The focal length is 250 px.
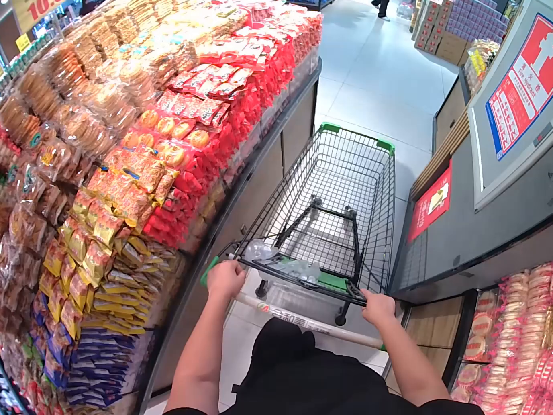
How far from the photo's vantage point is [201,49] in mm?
766

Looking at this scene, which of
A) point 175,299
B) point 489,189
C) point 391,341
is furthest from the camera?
point 175,299

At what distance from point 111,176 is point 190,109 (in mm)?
297

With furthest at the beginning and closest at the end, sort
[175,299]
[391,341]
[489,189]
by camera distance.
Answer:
[175,299] → [489,189] → [391,341]

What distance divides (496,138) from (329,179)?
82.7 cm

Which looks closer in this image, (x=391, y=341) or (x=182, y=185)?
(x=391, y=341)

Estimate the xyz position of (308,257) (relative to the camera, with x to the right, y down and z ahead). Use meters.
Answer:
(0.152, 0.239, 1.155)

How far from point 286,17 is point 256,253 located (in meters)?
1.162

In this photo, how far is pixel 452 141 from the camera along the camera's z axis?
1033 millimetres

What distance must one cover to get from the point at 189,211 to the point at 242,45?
0.631 m

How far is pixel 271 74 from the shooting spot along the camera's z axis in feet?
2.753

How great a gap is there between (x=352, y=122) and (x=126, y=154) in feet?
6.564

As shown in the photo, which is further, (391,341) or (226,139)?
(226,139)

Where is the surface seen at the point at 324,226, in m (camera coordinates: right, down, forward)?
(0.238, 0.093, 1.203)

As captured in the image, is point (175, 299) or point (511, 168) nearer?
point (511, 168)

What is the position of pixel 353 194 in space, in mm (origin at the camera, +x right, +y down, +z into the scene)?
(389, -68, 1198)

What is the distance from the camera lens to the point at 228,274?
0.585 meters

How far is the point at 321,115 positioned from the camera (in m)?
2.176

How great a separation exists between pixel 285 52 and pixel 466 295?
4.187 feet

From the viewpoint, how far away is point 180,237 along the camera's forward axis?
0.678 m

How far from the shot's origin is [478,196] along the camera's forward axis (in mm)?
653

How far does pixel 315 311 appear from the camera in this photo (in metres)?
1.394

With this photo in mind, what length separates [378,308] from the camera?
0.547m
